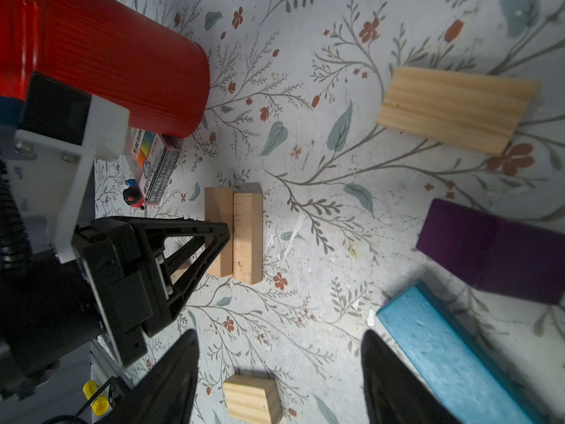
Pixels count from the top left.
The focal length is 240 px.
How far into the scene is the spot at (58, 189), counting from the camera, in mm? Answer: About 135 mm.
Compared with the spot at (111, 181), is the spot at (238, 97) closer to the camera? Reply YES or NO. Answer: YES
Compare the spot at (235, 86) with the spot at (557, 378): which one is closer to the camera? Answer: It looks like the spot at (557, 378) is nearer.
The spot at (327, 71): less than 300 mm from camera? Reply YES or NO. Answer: YES
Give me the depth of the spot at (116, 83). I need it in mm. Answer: It's roughly 202 mm from the lens.
